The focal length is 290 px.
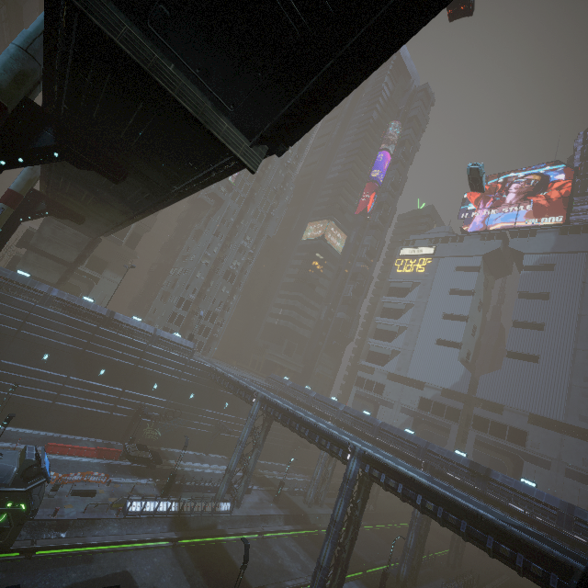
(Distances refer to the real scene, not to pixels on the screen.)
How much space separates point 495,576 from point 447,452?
28697mm

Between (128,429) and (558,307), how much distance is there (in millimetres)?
70303

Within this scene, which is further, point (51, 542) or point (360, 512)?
point (360, 512)

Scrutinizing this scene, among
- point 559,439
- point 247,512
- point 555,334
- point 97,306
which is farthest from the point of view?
point 555,334

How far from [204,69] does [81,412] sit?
39244 millimetres

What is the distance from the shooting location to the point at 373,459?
22.1 meters

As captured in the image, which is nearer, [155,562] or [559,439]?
[155,562]

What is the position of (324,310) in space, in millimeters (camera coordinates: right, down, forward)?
(8264, 4564, 78938)

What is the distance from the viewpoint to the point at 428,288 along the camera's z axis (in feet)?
230

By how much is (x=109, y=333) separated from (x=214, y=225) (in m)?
30.1

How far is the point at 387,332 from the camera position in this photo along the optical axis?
240 feet

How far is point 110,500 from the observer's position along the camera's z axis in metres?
24.9

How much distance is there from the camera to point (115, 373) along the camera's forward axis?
117 ft

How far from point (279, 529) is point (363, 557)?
11.7 metres

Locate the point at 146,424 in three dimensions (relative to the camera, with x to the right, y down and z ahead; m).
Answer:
(-19.06, 16.92, 38.00)

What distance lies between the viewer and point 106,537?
70.1 feet

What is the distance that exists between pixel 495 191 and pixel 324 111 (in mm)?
80145

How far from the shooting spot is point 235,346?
252ft

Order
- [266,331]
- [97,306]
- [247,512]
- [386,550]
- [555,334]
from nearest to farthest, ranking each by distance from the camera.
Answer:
[247,512] → [97,306] → [386,550] → [555,334] → [266,331]

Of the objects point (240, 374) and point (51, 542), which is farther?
point (240, 374)

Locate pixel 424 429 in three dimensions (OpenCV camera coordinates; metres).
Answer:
(25.34, 26.42, 57.31)

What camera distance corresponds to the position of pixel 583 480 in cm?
4125

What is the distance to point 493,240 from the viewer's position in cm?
6494
